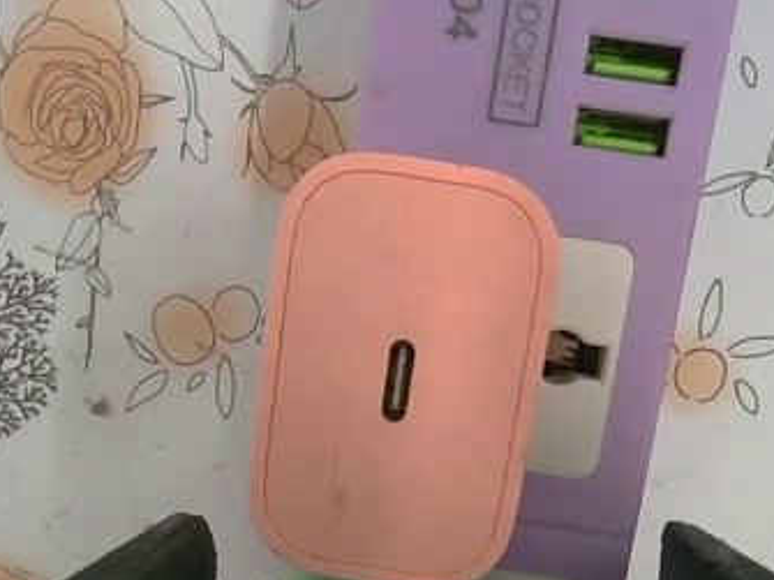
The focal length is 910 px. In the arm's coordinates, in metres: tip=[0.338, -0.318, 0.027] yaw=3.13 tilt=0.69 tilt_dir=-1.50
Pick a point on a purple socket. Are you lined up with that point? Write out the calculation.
Purple socket: pixel (631, 216)
Going straight down, the gripper lands at: (433, 538)
Gap right in the image: about 0.029 m
Gap up in the image: about 0.051 m
Image right, in the arm's axes = (cos(yaw), sin(yaw)) = (cos(3.13), sin(3.13)) = (-1.000, 0.012)
Image up, in the arm's axes = (-sin(yaw), cos(yaw)) = (-0.012, -1.000)
Move = gap right * image right + gap up * image up = 0.029 * (-1.000, 0.012) + 0.051 * (-0.012, -1.000) = (-0.030, -0.051) m
New position = tip + move = (0.338, -0.318) + (-0.030, -0.051) = (0.308, -0.369) m
Length of the move = sqrt((-0.030)^2 + (-0.051)^2) = 0.059 m
Lined up (within 0.02 m)? 0.059 >= 0.02, so no
